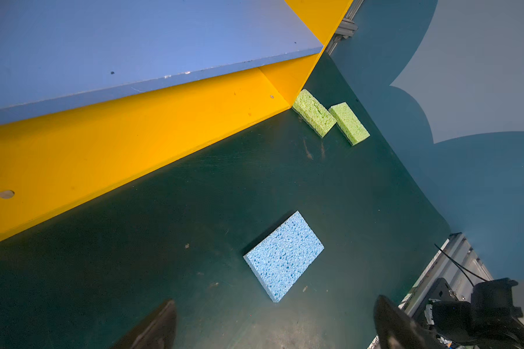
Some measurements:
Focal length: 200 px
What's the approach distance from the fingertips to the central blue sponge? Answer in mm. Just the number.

169

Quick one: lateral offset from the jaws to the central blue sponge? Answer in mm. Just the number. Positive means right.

21

